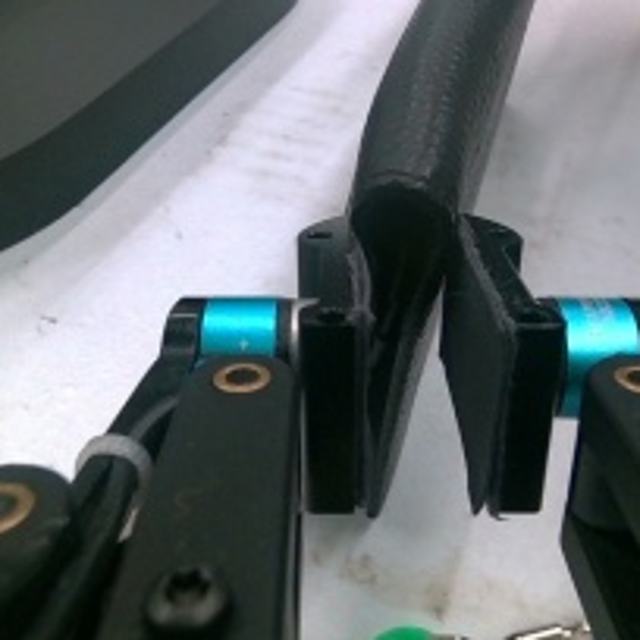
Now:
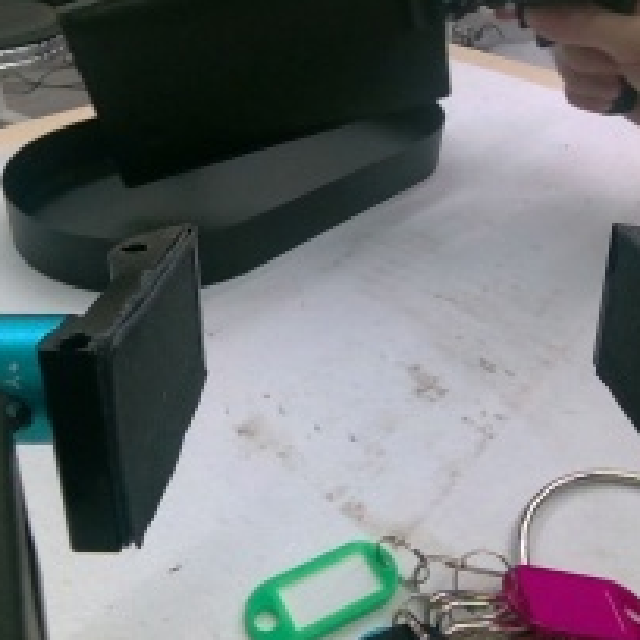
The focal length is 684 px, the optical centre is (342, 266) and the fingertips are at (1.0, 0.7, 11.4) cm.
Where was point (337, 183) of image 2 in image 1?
[173, 44]
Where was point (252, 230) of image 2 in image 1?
[74, 139]
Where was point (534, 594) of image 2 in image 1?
out of view
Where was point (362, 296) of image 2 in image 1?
[262, 202]
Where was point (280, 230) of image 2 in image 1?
[115, 129]
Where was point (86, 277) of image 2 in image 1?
out of view
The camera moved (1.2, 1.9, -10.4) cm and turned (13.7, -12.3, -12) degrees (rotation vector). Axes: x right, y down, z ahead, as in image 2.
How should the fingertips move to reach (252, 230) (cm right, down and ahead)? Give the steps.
In image 1: (74, 139)
Lens distortion: small
With the camera's turn undone = (74, 139) rotated by (-13.7, 12.3, 12) degrees = (249, 272)
Disparity in y = 272 − 230 = 42 px
Pixels from centre = 272 − 266 = 6 px
Depth = (focal length × move down − pixels from centre × move ahead) / disparity = (684 × 1.9 − 6 × (-10.4)) / 42 = (1299.6 − (-62.4)) / 42 = 1362 / 42 = 32.4 cm
Right of the camera = (x − centre x) × depth / focal length = (252 − 342) × 32.4 / 684 = -4.3 cm
Down from the camera = (y − centre y) × depth / focal length = (230 − 266) × 32.4 / 684 = -1.7 cm
From the fingertips = (right, down, depth) − fingertips = (-4.3, -1.7, 32.4) − (1.0, 0.7, 11.4) = (-5.3, -2.4, 21.0) cm
Is that point where the fingertips would close? no
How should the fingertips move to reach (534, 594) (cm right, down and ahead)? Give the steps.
In image 1: out of view, so can't triangulate
Depth ≈ 19.3 cm
Right of the camera = (x − centre x) × depth / focal length = (534 − 342) × 19.3 / 684 = 5.4 cm
Down from the camera = (y − centre y) × depth / focal length = (594 − 266) × 19.3 / 684 = 9.3 cm
From the fingertips = (right, down, depth) − fingertips = (5.4, 9.3, 19.3) − (1.0, 0.7, 11.4) = (4.4, 8.6, 7.9) cm
Is that point where the fingertips would close? no
